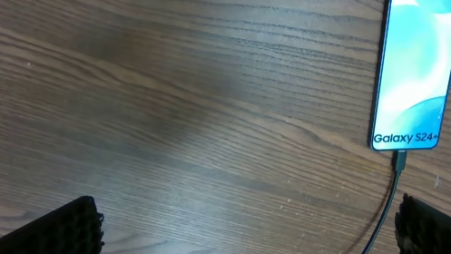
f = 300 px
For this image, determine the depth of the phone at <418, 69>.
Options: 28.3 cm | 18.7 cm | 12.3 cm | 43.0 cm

28.3 cm

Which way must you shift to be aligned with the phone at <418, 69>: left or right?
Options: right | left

right

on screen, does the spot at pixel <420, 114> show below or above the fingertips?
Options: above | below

above

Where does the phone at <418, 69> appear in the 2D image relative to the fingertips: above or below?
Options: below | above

above

